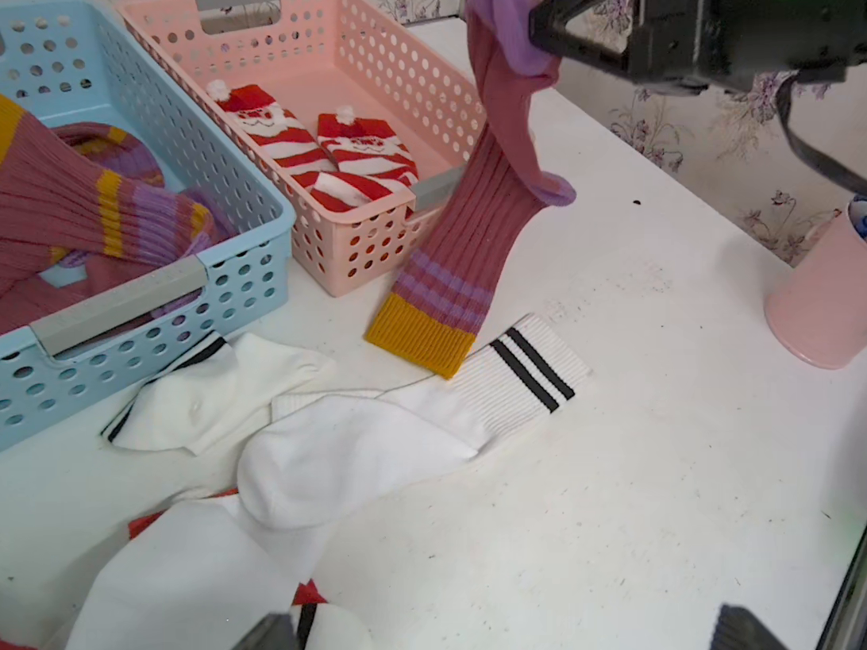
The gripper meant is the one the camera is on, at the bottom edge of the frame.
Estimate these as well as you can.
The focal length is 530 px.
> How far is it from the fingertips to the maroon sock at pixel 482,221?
0.298 metres
